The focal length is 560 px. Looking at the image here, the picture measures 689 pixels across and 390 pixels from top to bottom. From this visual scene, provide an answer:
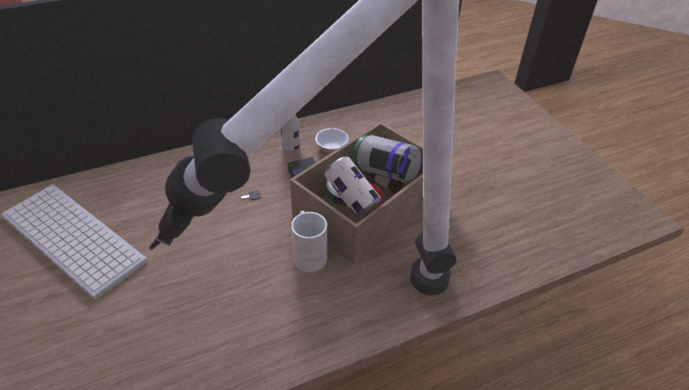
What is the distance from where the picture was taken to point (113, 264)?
1.180m

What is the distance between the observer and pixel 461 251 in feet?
4.105

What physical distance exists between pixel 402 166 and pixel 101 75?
35.02 inches

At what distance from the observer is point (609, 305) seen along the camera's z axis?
2108 millimetres

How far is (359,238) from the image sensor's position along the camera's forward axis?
116.9cm

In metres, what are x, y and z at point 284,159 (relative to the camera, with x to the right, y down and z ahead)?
(-0.156, -0.093, 1.461)

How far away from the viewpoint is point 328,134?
151.1 centimetres

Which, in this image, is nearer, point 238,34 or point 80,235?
point 80,235

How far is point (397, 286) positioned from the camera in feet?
3.867

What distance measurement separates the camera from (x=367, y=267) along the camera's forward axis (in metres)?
1.212

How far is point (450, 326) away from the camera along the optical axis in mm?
1123

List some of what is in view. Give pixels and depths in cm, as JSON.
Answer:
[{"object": "can", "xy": [352, 186], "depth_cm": 116.8}, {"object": "bottle", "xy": [291, 136], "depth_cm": 143.1}, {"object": "mug", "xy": [309, 248], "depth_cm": 114.6}, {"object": "bowl", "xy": [331, 139], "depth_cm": 151.3}]

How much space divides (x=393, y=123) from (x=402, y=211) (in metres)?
0.399

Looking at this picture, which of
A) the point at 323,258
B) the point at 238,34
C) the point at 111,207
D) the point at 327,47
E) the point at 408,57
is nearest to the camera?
the point at 327,47

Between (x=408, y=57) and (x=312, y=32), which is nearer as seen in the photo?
(x=312, y=32)

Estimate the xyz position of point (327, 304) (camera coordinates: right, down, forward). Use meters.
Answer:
(-0.036, 0.222, 1.143)

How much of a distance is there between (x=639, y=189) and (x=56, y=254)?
2.411 meters

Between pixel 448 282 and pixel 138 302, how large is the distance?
2.082 ft
